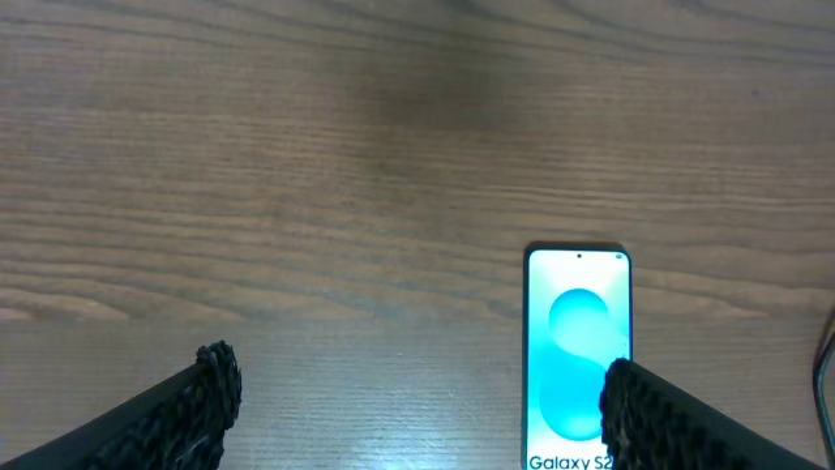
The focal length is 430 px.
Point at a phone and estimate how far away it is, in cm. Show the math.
Pixel: (578, 273)
Edges: (524, 355), (631, 357)
Apparent size = sqrt((631 - 524)^2 + (357 - 355)^2) = 107 px
True size: about 7.4 cm
Distance from the camera = focal length * true size / apparent size = 430 * 7.4 / 107 = 29.7 cm
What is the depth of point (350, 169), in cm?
29.6
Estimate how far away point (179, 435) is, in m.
0.08
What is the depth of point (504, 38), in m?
0.31
